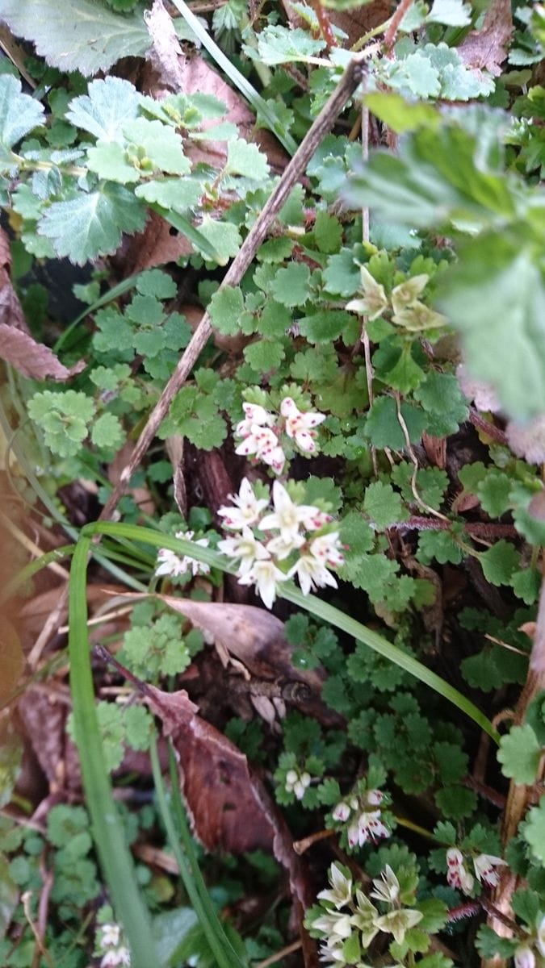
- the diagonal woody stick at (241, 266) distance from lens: 16cm
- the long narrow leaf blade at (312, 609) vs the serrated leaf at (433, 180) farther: the long narrow leaf blade
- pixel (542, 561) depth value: 15cm
